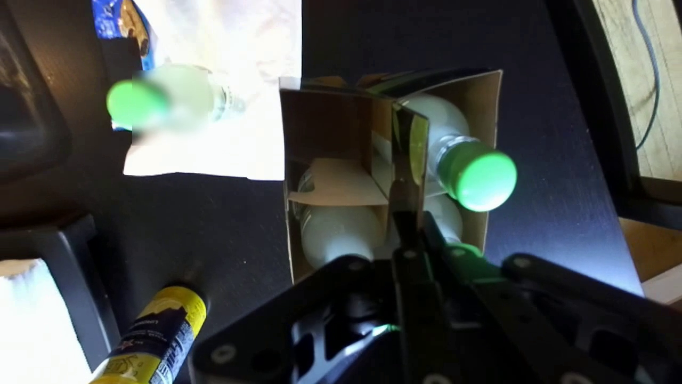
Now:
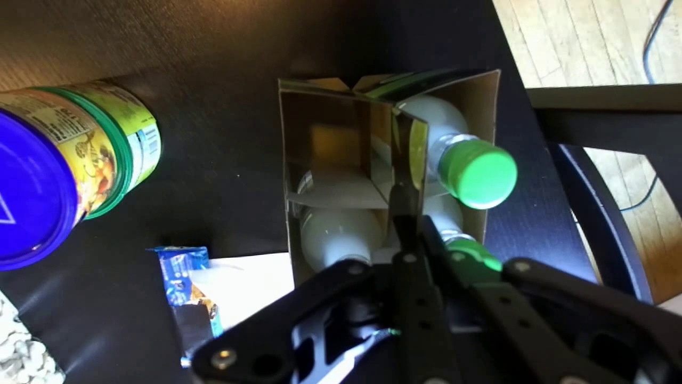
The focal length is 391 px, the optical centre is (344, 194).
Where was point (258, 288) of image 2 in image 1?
[197, 33]
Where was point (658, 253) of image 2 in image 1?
hidden
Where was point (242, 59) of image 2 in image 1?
out of view
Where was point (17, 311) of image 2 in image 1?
out of view
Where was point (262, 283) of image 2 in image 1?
[202, 28]
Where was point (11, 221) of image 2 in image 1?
out of view
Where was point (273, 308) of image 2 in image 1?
on the gripper
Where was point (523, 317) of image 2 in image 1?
on the gripper
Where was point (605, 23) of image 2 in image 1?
out of view
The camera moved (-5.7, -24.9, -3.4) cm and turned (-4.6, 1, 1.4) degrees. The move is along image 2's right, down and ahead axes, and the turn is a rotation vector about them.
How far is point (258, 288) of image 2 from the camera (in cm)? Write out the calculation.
Match in image 1: (197, 33)
Lens distortion: small
Without the rotation = (197, 33) rotated by (4.6, -1, -1.4) degrees = (179, -2)
Disparity in y = -2 - 288 = -290 px
Pixels from centre = -2 - 194 = -196 px
Depth = (focal length * move down - pixels from centre * move ahead) / disparity = (391 * (-24.9) - (-196) * (-3.4)) / (-290) = (-9735.9 - 666.4) / (-290) = -10402.3 / (-290) = 35.9 cm
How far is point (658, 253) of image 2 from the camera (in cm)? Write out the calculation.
Match in image 1: hidden, so can't triangulate
Depth by eye ≈ 127.9 cm
